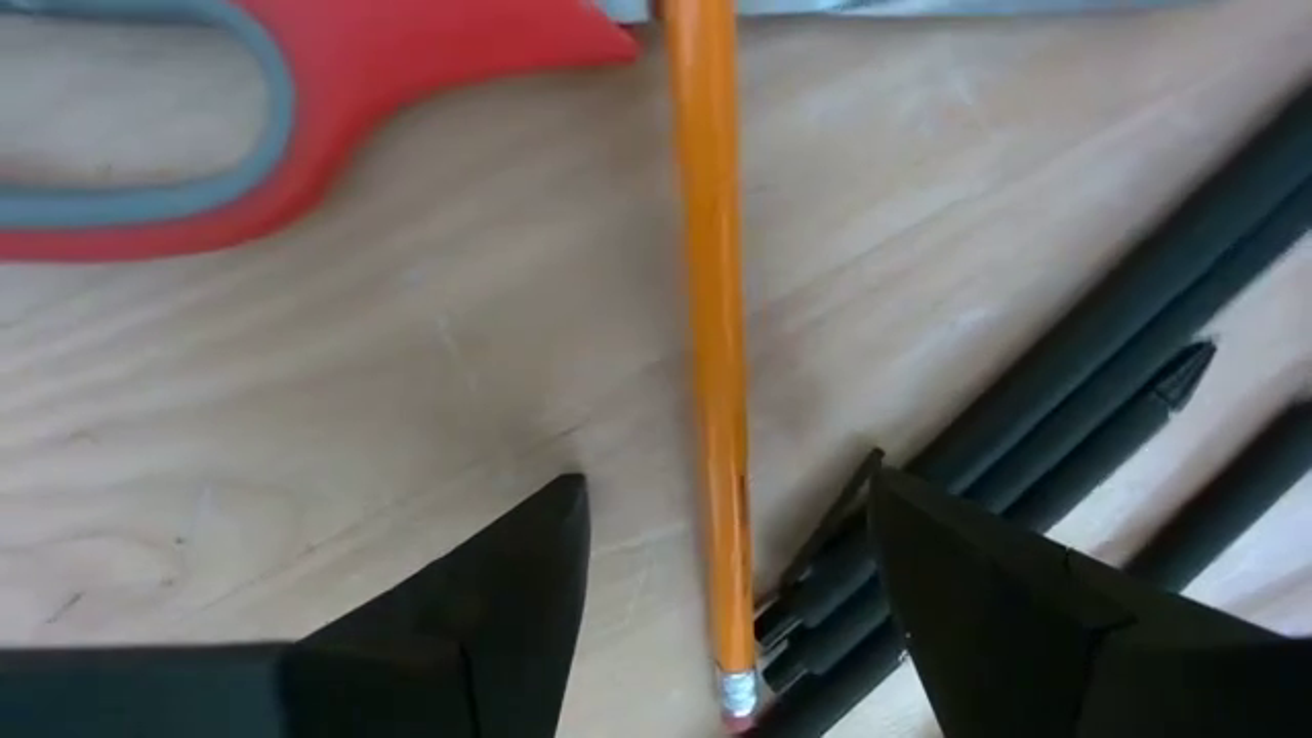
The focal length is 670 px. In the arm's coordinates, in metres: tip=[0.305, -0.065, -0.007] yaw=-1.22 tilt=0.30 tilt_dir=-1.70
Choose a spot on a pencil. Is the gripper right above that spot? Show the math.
Pencil: pixel (712, 349)
Going straight down, the gripper lands at: (722, 490)
Error right in the image ≈ -0.004 m
Error up in the image ≈ 0.027 m
Image right, in the arm's axes = (cos(yaw), sin(yaw)) = (cos(-1.22), sin(-1.22)) = (0.344, -0.939)
Image up, in the arm's axes = (-sin(yaw), cos(yaw)) = (0.939, 0.344)
Move = error right × image right + error up × image up = -0.004 × (0.344, -0.939) + 0.027 × (0.939, 0.344) = (0.024, 0.013) m
Target = tip + move = (0.305, -0.065) + (0.024, 0.013) = (0.329, -0.052) m
Distance to move = √(0.024² + 0.013²) = 0.027 m
Lined up (within 0.02 m)? 0.027 ≥ 0.02, so no
